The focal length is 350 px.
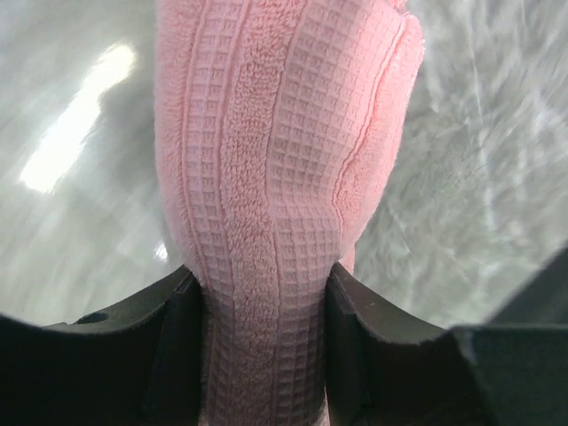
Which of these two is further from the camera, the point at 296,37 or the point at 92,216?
the point at 92,216

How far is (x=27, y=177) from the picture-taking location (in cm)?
16.3

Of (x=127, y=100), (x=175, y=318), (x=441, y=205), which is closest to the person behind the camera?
(x=175, y=318)

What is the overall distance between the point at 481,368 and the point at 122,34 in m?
0.174

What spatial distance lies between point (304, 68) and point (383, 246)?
0.174 metres

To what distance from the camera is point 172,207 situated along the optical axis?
0.339 ft

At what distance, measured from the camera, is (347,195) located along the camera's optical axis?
0.373 ft

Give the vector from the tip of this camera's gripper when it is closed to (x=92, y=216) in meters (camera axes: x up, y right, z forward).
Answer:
(0.017, -0.092, 0.029)

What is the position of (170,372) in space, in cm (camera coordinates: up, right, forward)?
(-3.8, -2.7, 8.4)

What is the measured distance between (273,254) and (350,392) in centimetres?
4.0

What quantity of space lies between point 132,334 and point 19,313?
0.176 metres

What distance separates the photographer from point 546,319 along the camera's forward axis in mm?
327

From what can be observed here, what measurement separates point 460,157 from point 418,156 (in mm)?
33

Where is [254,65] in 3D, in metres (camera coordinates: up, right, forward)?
(0.038, -0.007, 0.088)

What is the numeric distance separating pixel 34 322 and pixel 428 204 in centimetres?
25.2

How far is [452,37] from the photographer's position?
0.191 meters

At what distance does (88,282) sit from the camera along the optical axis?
19.3cm

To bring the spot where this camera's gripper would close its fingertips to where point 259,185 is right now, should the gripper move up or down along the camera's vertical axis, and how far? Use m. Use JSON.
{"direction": "up", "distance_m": 0.026}

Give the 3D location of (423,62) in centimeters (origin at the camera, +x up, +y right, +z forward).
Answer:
(8.5, 7.9, 19.3)

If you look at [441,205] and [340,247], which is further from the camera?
[441,205]

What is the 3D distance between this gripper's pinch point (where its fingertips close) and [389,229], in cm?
11.7

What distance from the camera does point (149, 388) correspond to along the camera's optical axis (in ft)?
0.233

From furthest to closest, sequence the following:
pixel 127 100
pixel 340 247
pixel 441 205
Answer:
1. pixel 441 205
2. pixel 127 100
3. pixel 340 247

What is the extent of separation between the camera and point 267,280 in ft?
0.326

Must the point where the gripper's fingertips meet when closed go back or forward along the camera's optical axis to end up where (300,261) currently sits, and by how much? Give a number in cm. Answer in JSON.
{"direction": "back", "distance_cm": 4.8}

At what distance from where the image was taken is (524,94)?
0.220 m

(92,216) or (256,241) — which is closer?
(256,241)
